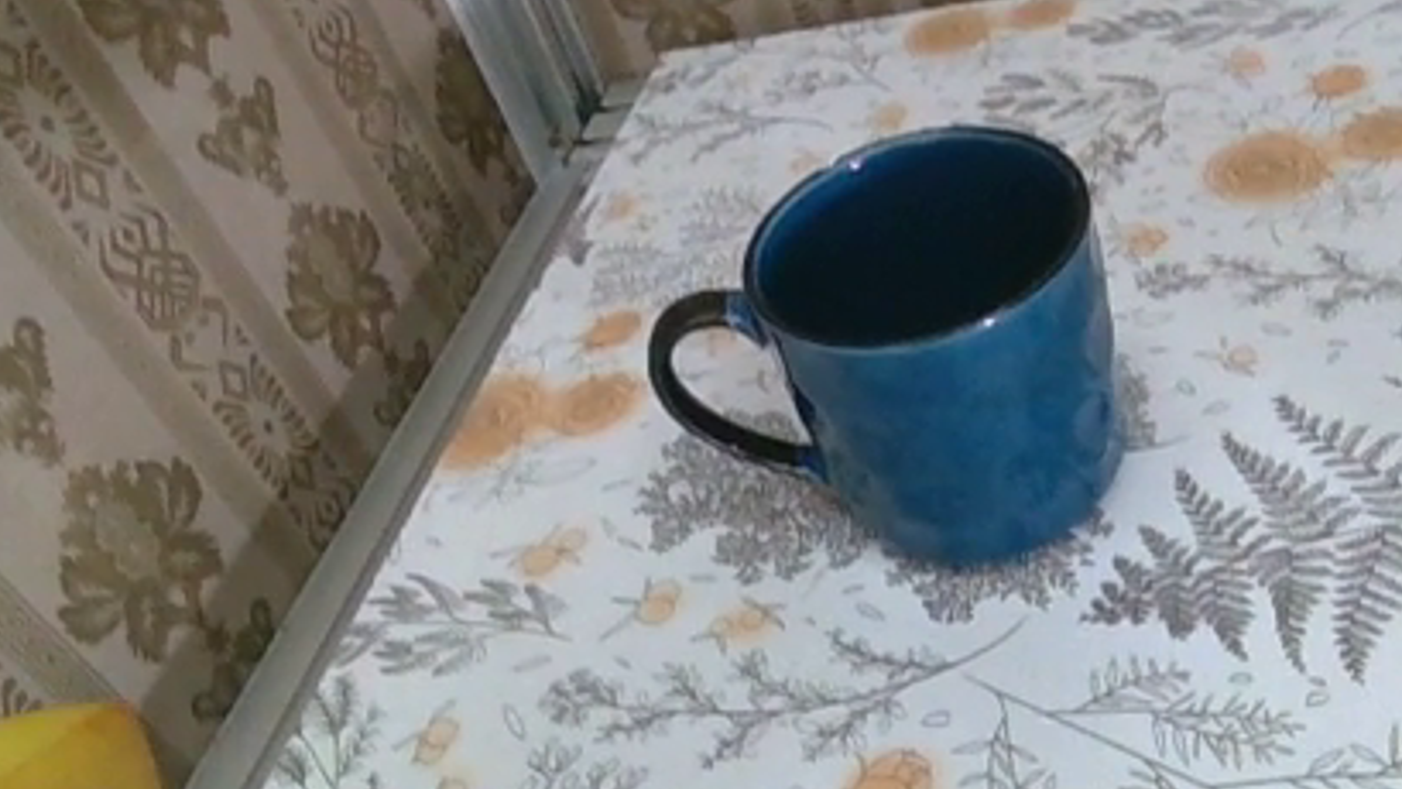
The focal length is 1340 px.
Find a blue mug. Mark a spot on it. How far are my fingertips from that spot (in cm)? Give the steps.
Where the fingertips would meet: pixel (822, 755), depth ~ 9.4 cm
Blue mug: pixel (930, 341), depth ~ 29.9 cm
Ahead = object depth - fingertip depth = 29.9 - 9.4 = 20.5 cm
Right of the fingertips ~ 2.8 cm
Down from the fingertips ~ -1.8 cm
Total distance = sqrt(ahead**2 + right**2 + down**2) = sqrt(20.5**2 + 2.8**2 + (-1.8)**2) = 20.8 cm
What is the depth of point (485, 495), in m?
0.437
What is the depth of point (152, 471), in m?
0.447
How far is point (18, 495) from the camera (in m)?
0.398
